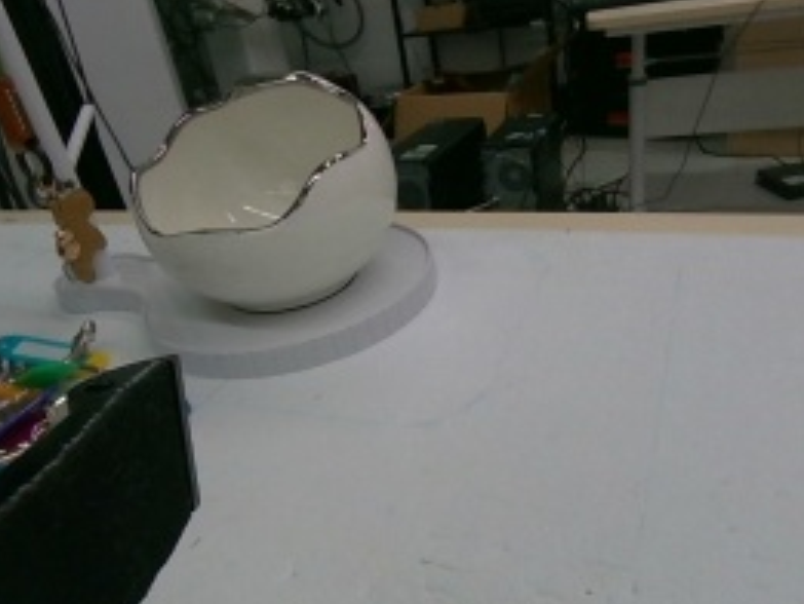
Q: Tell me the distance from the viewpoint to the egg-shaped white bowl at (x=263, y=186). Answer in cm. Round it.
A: 39 centimetres
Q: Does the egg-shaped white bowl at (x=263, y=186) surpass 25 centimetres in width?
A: no
